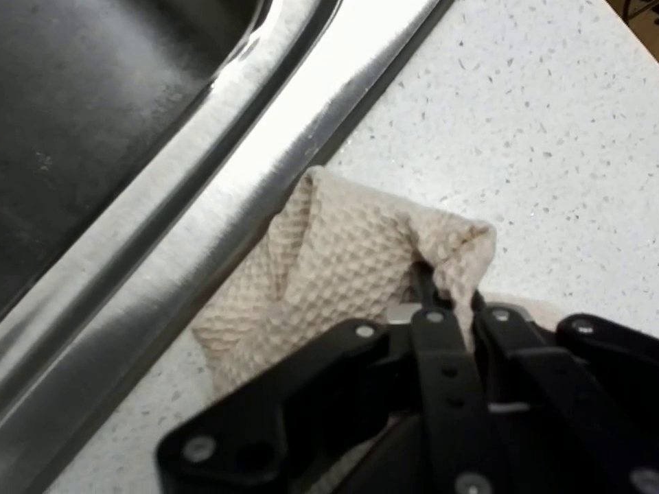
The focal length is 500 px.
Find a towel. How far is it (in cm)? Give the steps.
Pixel: (344, 253)
Endpoints: (216, 292), (495, 236)
Span in pixels = √((495 - 216)² + (292 - 236)²) = 285 px
Real span ≈ 10.1 cm
Depth = focal length × real span / span in pixels = 500 × 10.1 / 285 = 17.7 cm
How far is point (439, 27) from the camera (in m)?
0.209
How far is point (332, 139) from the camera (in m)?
0.199
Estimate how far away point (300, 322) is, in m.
0.169
